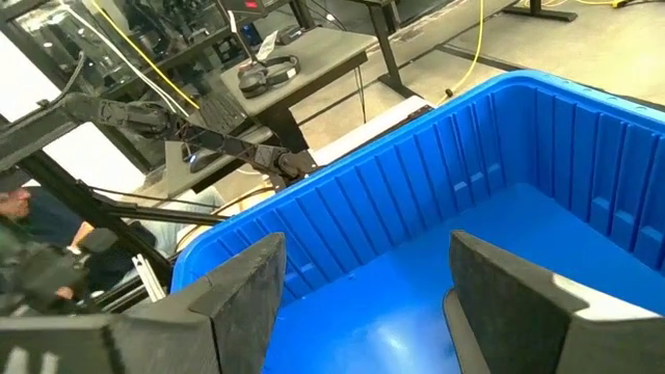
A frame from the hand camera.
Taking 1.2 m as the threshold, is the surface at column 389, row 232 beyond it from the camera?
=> no
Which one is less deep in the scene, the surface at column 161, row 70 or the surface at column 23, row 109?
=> surface at column 23, row 109
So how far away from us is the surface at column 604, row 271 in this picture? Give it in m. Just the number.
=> 0.42
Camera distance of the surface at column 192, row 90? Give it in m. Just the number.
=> 3.51
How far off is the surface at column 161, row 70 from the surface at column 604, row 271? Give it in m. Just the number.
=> 3.77
